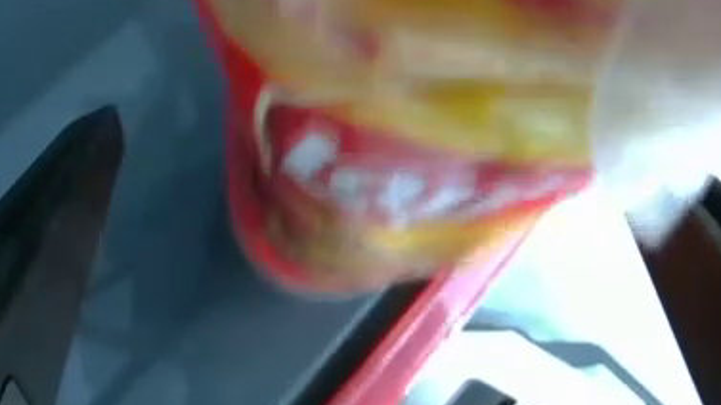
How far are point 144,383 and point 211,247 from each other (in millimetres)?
48

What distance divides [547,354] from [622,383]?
0.437 ft

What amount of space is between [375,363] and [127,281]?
8.7 cm

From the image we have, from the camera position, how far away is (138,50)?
0.766 ft

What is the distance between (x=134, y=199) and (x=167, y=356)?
0.055 m

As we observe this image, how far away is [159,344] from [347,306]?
62mm

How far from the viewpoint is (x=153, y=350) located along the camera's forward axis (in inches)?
8.11

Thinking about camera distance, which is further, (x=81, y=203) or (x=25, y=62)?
(x=25, y=62)

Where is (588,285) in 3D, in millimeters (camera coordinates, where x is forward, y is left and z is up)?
(1115, -383, -140)

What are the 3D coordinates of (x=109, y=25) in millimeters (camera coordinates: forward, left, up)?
(235, 97, 68)

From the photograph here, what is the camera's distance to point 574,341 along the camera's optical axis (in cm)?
112.2

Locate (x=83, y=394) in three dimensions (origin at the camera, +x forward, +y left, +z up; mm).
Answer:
(201, 89, -61)

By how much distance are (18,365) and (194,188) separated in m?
0.142

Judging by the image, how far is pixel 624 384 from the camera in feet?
3.463

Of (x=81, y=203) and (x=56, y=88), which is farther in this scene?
(x=56, y=88)

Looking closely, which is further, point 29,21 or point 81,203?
point 29,21

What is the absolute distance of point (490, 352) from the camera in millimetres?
1016

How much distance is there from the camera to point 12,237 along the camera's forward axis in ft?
0.294

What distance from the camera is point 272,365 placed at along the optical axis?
20.7 centimetres

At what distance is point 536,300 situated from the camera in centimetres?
114.0

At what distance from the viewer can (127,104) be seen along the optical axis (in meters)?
0.228
